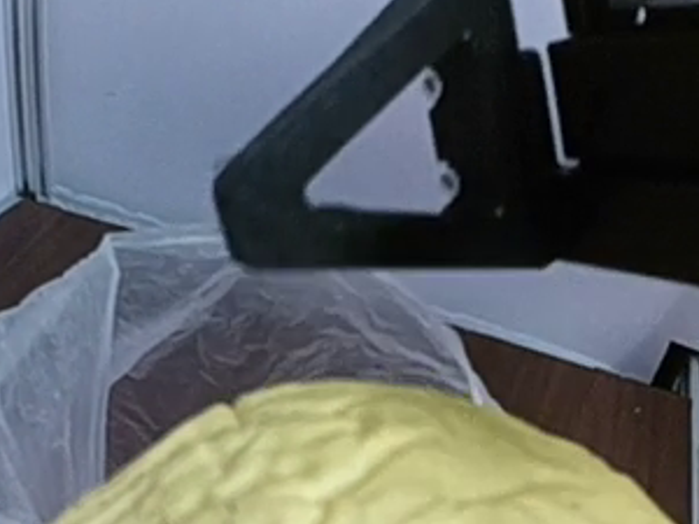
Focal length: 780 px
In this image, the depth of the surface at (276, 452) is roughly 65 mm.
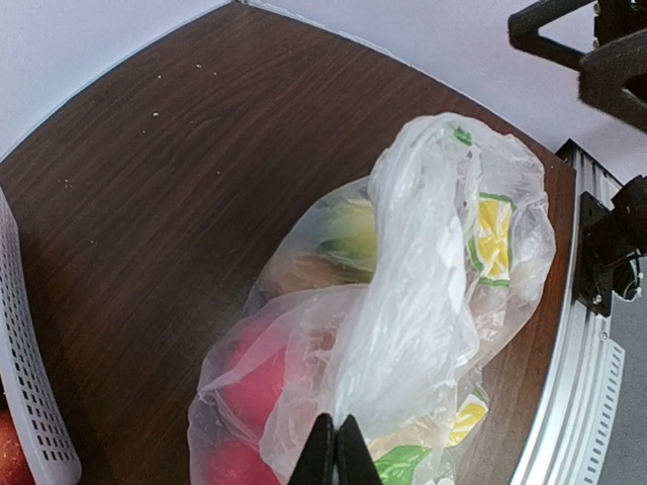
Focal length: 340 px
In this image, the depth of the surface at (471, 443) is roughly 252 mm.
